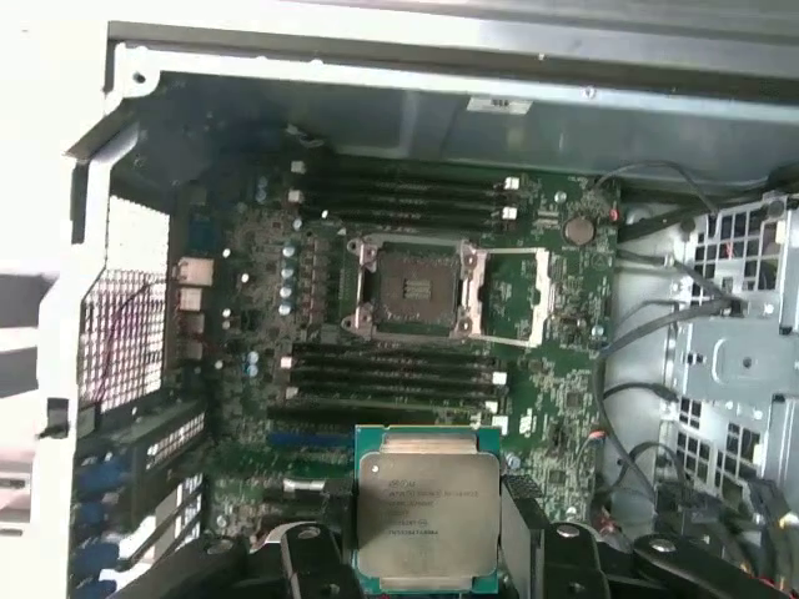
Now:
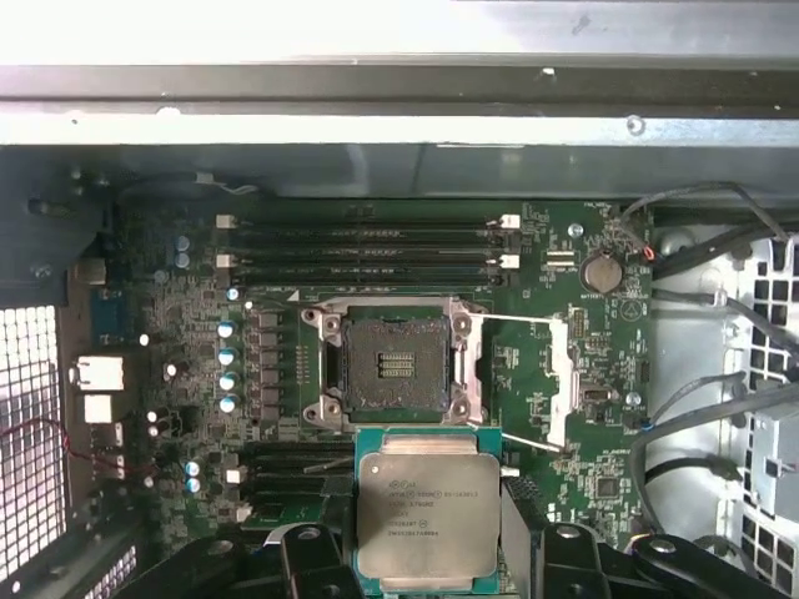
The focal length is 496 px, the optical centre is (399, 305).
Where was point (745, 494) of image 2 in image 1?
[681, 415]
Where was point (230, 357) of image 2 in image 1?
[290, 272]
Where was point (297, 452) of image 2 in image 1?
[335, 352]
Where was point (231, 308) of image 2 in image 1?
[293, 236]
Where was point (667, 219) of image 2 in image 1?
[631, 197]
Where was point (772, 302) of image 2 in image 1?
[706, 262]
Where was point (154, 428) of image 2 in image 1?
[227, 322]
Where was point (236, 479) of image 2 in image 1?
[288, 365]
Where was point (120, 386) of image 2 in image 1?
[209, 282]
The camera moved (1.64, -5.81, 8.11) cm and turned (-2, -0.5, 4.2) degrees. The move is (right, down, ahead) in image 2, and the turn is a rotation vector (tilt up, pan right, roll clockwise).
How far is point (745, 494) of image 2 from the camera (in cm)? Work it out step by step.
Match in image 1: (681, 415)
Lens distortion: small
Corrected for the turn = (681, 415) rotated by (2, 0.5, -4.2) degrees = (692, 376)
Shift in y = 376 − 494 = -118 px
Pixels from centre = 376 − 305 = 71 px
Depth = (focal length × move down − pixels from centre × move ahead) ÷ shift = (496 × (-5.81) − 71 × 8.11) ÷ (-118) = (-2881.76 − 575.81) ÷ (-118) = -3457.57 ÷ (-118) = 29.3 cm
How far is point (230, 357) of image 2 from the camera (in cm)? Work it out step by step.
Match in image 1: (290, 272)
Lens distortion: small
Corrected for the turn = (290, 272) rotated by (2, 0.5, -4.2) degrees = (291, 263)
Shift in y = 263 − 357 = -94 px
Pixels from centre = 263 − 305 = -42 px
Depth = (focal length × move down − pixels from centre × move ahead) ÷ shift = (496 × (-5.81) − (-42) × 8.11) ÷ (-94) = (-2881.76 − (-340.62)) ÷ (-94) = -2541.14 ÷ (-94) = 27.0 cm
